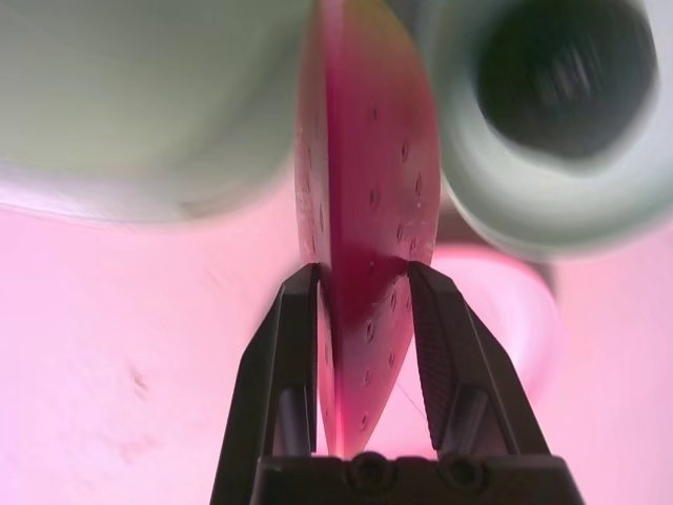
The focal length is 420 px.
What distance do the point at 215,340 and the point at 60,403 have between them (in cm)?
8.7

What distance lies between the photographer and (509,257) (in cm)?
20.2

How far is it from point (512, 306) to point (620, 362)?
0.420 feet

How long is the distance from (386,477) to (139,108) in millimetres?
143

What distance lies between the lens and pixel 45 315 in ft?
0.599

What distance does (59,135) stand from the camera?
5.74 inches

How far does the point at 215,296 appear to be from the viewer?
0.194m

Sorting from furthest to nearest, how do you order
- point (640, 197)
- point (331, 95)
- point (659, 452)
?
point (659, 452) > point (640, 197) > point (331, 95)

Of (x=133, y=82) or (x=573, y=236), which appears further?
(x=573, y=236)

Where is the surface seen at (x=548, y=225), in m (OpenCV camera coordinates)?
(0.104, -0.012, 0.196)

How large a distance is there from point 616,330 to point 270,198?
0.242m

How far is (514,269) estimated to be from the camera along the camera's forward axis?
204 millimetres

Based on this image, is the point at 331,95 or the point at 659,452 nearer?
the point at 331,95

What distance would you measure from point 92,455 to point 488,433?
24.3cm

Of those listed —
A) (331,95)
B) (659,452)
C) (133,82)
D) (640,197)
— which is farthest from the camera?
(659,452)

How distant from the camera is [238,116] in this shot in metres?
0.155

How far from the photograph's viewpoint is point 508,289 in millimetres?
217

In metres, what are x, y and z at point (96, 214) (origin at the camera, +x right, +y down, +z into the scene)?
(-0.093, -0.015, 0.164)

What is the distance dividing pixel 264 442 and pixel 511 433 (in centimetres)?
4.1

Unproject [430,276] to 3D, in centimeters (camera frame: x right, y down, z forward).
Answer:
(2.7, 0.6, 11.0)

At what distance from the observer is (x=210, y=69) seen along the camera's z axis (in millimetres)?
145

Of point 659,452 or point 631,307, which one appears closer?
point 631,307

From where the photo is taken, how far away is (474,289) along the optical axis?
0.219 m
